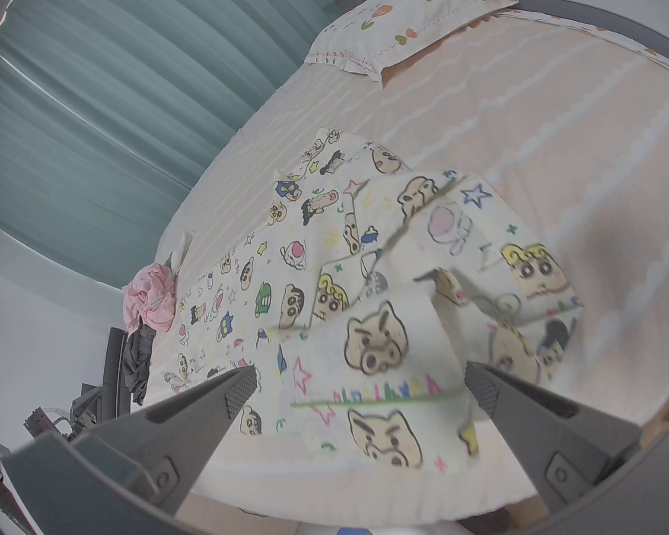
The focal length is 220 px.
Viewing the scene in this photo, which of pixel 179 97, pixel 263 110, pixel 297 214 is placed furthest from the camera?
pixel 179 97

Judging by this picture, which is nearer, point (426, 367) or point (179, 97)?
point (426, 367)

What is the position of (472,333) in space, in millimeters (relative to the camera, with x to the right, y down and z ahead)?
(75, 37, 106)

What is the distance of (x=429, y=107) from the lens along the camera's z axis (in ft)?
0.779

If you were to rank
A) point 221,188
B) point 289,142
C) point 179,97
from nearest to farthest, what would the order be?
point 289,142
point 221,188
point 179,97

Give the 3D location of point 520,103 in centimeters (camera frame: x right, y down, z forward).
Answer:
(20.0, -18.0, 15.8)

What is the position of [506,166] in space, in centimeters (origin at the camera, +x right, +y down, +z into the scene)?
(15.3, -9.0, 15.4)

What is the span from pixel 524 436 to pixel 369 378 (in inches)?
3.67

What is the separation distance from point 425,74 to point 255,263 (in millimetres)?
414

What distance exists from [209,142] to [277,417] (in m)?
1.662

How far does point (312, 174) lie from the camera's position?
33.8cm

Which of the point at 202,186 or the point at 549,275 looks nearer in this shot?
the point at 549,275

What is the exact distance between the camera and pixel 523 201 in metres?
0.138

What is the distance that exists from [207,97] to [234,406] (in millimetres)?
1650

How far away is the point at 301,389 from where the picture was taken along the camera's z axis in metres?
0.166

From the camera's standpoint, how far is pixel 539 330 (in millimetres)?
93

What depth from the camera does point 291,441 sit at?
19.4 cm

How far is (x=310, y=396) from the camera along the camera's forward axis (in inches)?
6.23

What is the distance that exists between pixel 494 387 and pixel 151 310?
2.511ft

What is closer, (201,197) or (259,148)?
(259,148)

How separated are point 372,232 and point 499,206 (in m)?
0.115

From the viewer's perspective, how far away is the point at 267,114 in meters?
0.780

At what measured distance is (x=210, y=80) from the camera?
39.11 inches
